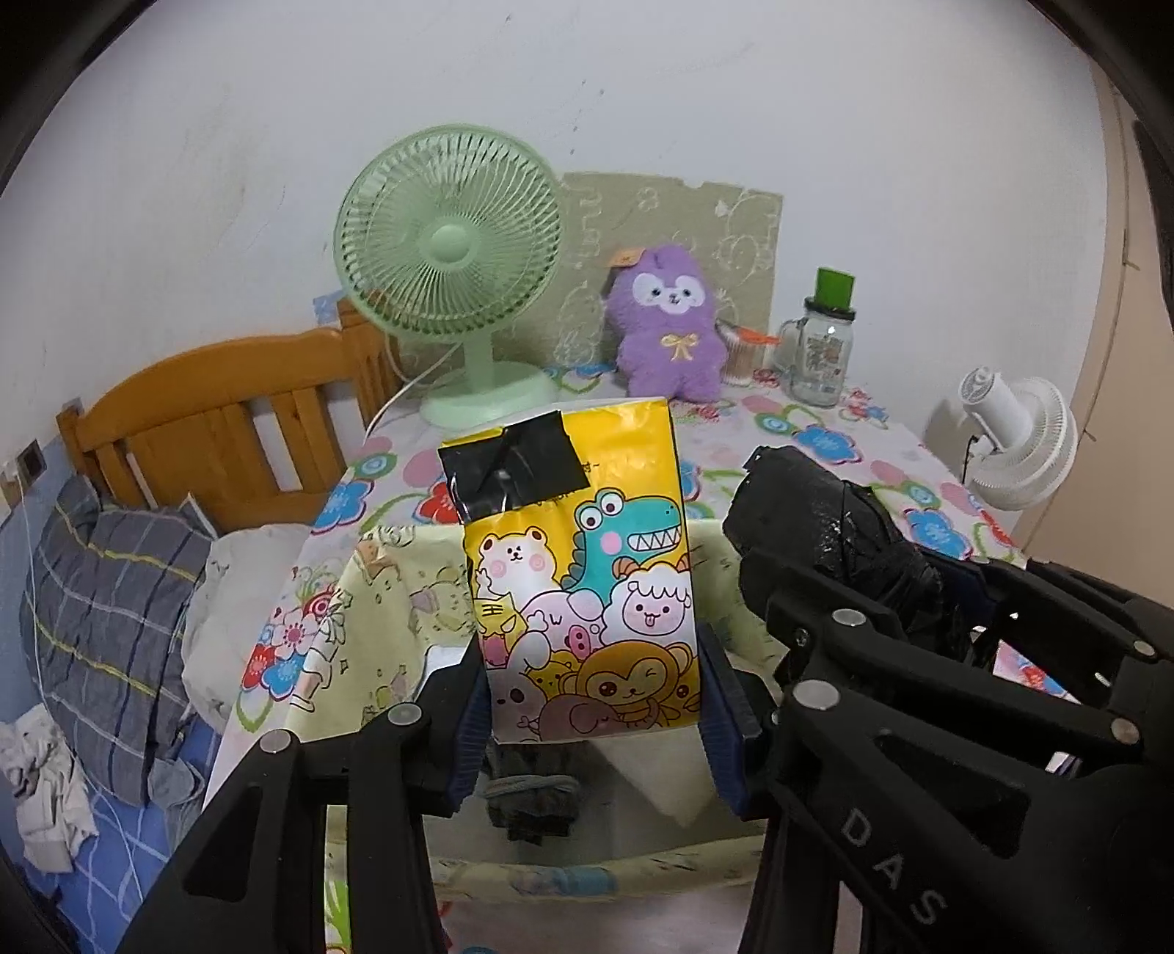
Ignoring left and right, is the yellow pack up or down from the fan in the picture? Answer: down
Someone wants to drag the yellow pack to the pale box at pixel (382, 588). Do they drag it right or left in the picture? Answer: left
Is the pale box at pixel (382, 588) closer to the camera than the yellow pack? Answer closer if so, farther if not. Answer: farther
camera-relative depth of the pale box at pixel (382, 588) versus the fan: closer or farther? Answer: closer
Is the yellow pack less than 0.065 m wide from edge to edge? Answer: yep
In the frame, which way do you look from the fan to find the pale box at pixel (382, 588): down or up? Answer: down
